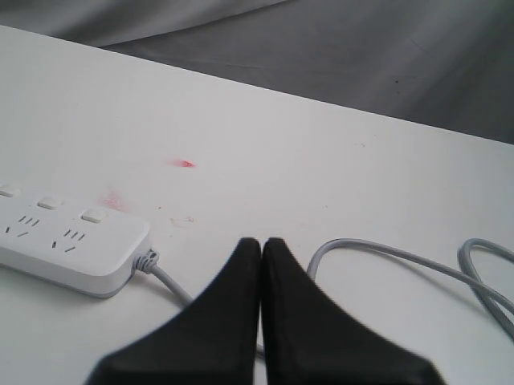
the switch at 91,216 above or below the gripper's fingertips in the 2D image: above
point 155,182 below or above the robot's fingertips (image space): above
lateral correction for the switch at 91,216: left
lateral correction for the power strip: left
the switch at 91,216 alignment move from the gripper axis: left 13.7 cm; down 7.5 cm
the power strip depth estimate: 30.9 cm
